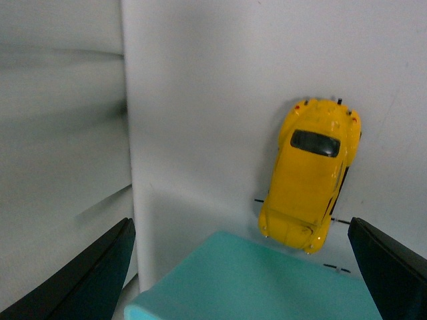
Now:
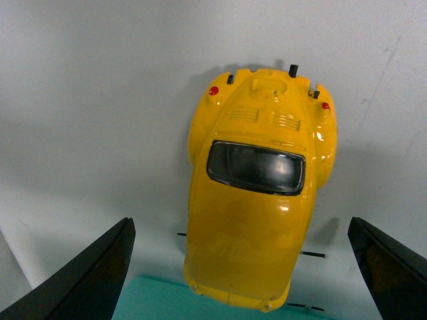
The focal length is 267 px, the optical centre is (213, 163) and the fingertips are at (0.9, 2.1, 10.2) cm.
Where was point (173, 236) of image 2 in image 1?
[251, 201]
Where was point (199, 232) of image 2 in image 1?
[281, 173]
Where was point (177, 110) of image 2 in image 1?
[273, 118]
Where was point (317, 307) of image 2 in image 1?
[345, 268]
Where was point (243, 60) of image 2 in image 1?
[314, 95]
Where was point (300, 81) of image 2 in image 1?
[342, 107]
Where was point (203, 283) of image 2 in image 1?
[274, 212]
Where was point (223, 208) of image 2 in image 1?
[296, 161]
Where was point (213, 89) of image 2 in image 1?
[296, 106]
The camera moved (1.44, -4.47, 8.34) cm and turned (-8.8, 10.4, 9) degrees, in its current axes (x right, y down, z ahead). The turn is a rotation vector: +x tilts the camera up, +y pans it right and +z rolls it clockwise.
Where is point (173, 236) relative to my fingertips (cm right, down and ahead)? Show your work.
Match in image 1: (251, 201)
Lens distortion: small
Corrected for the turn = (251, 201) rotated by (8.8, -10.4, -9) degrees = (204, 157)
Shift in y = 157 − 236 = -79 px
Pixels from centre = 157 − 163 = -6 px
Depth = (focal length × move down − pixels from centre × move ahead) / shift = (267 × (-4.47) − (-6) × 8.34) / (-79) = (-1193.49 − (-50.04)) / (-79) = -1143.45 / (-79) = 14.5 cm
Right of the camera = (x − centre x) × depth / focal length = (173 − 213) × 14.5 / 267 = -2.2 cm
Down from the camera = (y − centre y) × depth / focal length = (236 − 163) × 14.5 / 267 = 4.0 cm
Offset = (right, down, depth) − fingertips = (-2.2, 4.0, 14.5) − (0.9, 2.1, 10.2) = (-3.1, 1.9, 4.3) cm
Is that point where the fingertips would close? no
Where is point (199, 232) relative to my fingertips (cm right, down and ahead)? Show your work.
Match in image 1: (281, 173)
Lens distortion: small
Corrected for the turn = (281, 173) rotated by (8.8, -10.4, -9) degrees = (229, 125)
Shift in y = 125 − 232 = -107 px
Pixels from centre = 125 − 163 = -38 px
Depth = (focal length × move down − pixels from centre × move ahead) / shift = (267 × (-4.47) − (-38) × 8.34) / (-107) = (-1193.49 − (-316.92)) / (-107) = -876.57 / (-107) = 8.2 cm
Right of the camera = (x − centre x) × depth / focal length = (199 − 213) × 8.2 / 267 = -0.4 cm
Down from the camera = (y − centre y) × depth / focal length = (232 − 163) × 8.2 / 267 = 2.1 cm
Offset = (right, down, depth) − fingertips = (-0.4, 2.1, 8.2) − (0.9, 2.1, 10.2) = (-1.3, 0.0, -2.0) cm
Is that point where the fingertips would close? maybe
